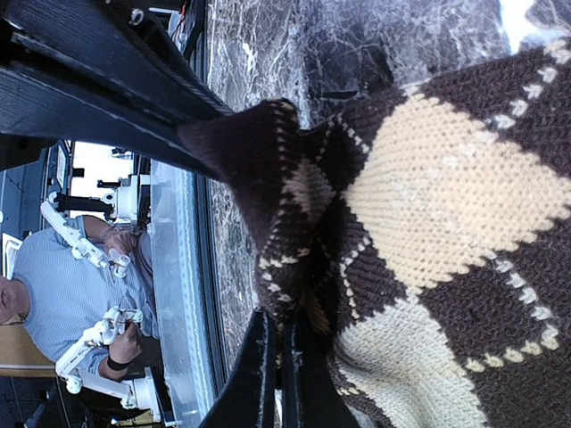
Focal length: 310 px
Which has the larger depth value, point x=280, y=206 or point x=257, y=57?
Point x=257, y=57
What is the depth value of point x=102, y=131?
6 centimeters
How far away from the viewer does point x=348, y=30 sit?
8 centimeters
